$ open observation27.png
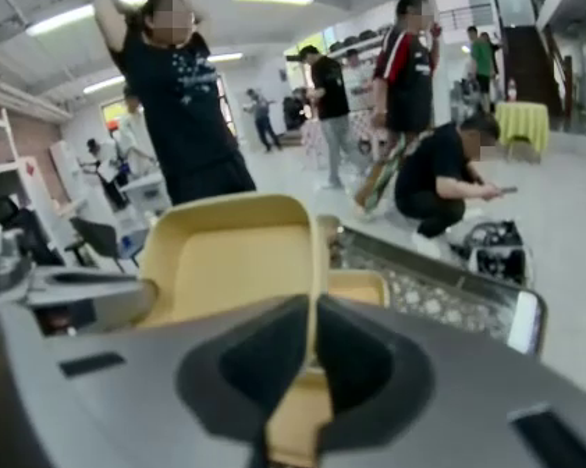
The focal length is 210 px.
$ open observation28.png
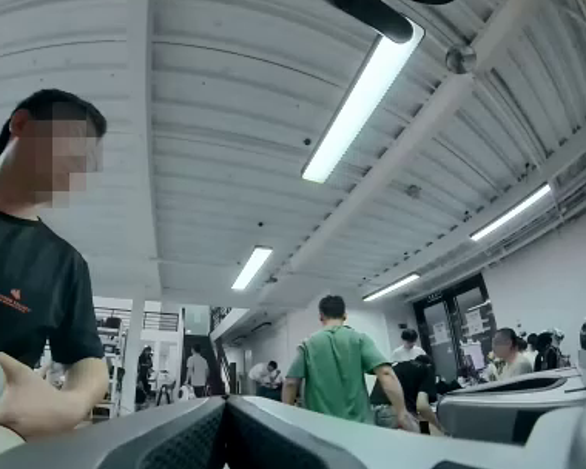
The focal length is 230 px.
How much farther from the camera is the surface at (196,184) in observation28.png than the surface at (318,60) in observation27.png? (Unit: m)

0.587

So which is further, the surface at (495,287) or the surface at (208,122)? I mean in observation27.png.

surface at (208,122)

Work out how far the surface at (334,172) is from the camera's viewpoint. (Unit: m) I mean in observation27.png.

2.298

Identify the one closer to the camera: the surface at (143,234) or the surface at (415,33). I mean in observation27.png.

surface at (415,33)

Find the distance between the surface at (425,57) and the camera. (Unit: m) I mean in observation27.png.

0.850

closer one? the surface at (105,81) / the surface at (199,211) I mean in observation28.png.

surface at (105,81)

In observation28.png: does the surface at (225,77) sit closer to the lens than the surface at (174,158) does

Yes.

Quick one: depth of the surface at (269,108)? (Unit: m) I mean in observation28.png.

1.691

